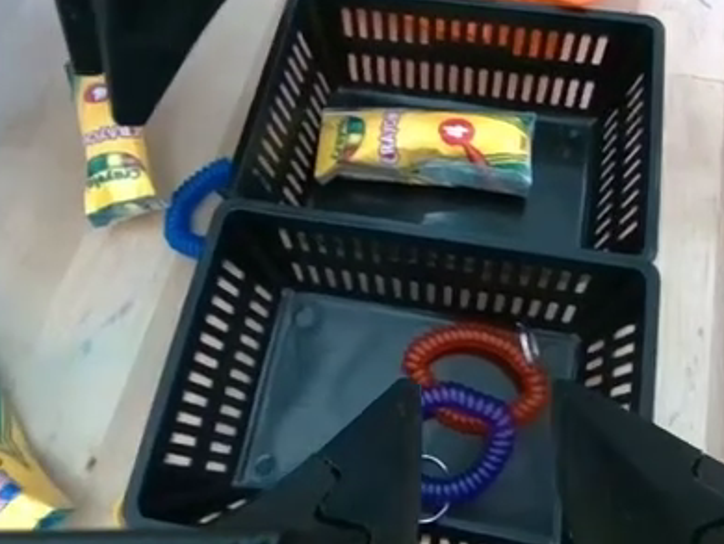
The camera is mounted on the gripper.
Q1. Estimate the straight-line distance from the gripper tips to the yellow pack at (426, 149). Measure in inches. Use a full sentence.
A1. Right now, the yellow pack at (426, 149) is 6.6 inches from the gripper tips.

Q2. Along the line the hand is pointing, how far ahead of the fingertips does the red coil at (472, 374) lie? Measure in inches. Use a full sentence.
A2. In the pointing direction, the distance still to close between the jaws and the red coil at (472, 374) is 4.7 inches.

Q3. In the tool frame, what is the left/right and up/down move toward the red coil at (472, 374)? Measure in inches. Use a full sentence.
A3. The sideways and vertical offset from the gripper's axis to the red coil at (472, 374) is 0.3 inches right and 2.3 inches down.

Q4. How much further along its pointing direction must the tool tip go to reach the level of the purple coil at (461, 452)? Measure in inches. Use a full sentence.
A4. The forward offset of the purple coil at (461, 452) from the gripper's fingertips along the approach axis is 4.0 inches.

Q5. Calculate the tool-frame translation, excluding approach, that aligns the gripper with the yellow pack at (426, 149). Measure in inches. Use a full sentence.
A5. Aligning the claw with the yellow pack at (426, 149) in the tool frame takes 0.4 inches left and 1.0 inches up.

